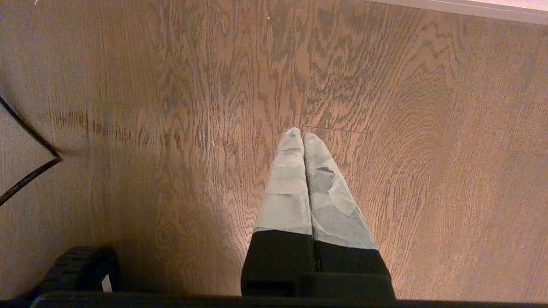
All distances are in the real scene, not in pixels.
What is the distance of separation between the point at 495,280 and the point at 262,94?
67.9 centimetres

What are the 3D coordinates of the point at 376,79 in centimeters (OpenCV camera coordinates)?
(18.7, -14.2, 51.2)

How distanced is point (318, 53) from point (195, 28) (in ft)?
0.74

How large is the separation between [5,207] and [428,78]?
87.5 cm

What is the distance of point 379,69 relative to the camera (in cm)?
50.8

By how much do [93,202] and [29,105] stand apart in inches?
8.51

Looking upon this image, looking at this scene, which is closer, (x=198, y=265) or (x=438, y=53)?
(x=438, y=53)

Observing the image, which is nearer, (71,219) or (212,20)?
(212,20)

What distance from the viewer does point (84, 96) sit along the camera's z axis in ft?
1.66

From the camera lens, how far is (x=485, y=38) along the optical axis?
49.9 cm

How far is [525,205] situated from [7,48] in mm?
1058

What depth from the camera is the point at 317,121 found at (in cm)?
52.9

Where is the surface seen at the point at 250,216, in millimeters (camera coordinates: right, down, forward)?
(-54, 128, 575)

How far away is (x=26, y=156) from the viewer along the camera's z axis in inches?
20.84

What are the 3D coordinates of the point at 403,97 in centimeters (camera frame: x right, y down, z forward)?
(24.4, -11.0, 52.2)

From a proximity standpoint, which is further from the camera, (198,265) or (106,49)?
(198,265)

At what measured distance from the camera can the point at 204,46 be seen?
0.49 metres

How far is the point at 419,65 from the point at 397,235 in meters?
0.35

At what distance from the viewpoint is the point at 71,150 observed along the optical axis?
1.737 feet

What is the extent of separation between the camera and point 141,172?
1.787 feet

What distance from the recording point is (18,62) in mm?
488
